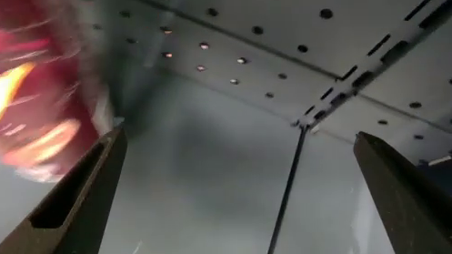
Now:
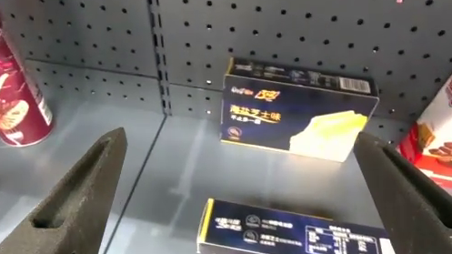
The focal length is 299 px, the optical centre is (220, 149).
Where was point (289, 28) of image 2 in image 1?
out of view
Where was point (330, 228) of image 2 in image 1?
out of view
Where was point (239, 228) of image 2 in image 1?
out of view
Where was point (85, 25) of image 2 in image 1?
out of view
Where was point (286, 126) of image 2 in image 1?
out of view
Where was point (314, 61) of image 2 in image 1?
out of view
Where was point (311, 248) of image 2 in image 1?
out of view
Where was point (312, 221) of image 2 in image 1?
out of view
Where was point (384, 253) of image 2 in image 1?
out of view
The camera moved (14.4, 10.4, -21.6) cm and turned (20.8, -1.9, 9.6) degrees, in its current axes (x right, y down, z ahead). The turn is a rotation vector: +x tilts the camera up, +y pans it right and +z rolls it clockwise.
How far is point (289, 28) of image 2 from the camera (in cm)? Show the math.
Match in image 1: out of view, so can't triangulate
Depth by eye ≈ 29.7 cm
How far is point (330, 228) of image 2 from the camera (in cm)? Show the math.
Match in image 1: out of view, so can't triangulate
Depth by eye ≈ 20.3 cm
